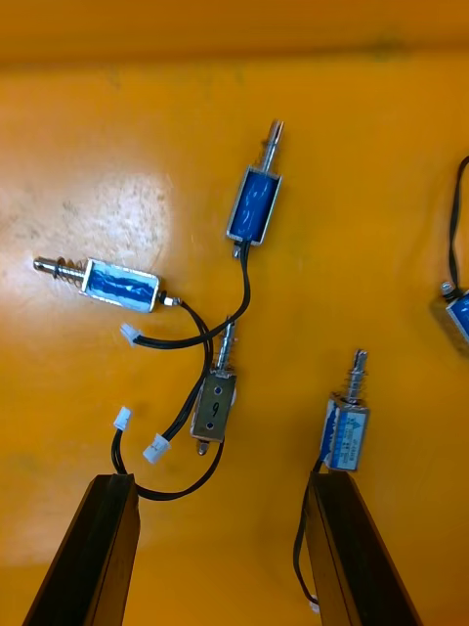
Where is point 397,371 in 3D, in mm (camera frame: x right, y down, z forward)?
(80, 31, 179)

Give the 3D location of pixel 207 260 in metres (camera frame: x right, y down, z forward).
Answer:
(-0.008, -0.019, 0.168)

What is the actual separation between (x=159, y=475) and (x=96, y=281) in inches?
3.62

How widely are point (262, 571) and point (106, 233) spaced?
172 mm

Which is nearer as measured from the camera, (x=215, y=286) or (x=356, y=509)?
(x=356, y=509)

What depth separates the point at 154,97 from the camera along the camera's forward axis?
162 mm

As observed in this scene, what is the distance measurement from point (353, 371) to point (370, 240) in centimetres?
5.9

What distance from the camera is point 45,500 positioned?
170mm

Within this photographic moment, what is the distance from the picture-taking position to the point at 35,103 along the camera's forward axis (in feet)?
0.519

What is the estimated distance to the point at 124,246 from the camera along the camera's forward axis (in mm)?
165

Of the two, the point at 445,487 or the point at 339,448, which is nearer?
the point at 339,448

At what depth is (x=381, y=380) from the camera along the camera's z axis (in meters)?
0.178

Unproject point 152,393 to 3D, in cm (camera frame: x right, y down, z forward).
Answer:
(-3.2, 4.0, 17.0)

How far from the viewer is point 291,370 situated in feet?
0.572

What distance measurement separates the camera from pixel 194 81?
0.534 ft

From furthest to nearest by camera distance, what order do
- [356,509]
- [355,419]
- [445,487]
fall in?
1. [445,487]
2. [355,419]
3. [356,509]

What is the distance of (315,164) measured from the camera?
0.555 feet

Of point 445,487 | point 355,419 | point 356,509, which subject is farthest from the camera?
point 445,487

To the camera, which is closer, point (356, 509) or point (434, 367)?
point (356, 509)

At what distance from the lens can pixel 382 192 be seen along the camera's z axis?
0.565ft

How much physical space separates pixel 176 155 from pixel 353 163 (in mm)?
78

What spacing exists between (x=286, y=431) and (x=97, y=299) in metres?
0.104

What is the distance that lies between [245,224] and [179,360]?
0.065 meters
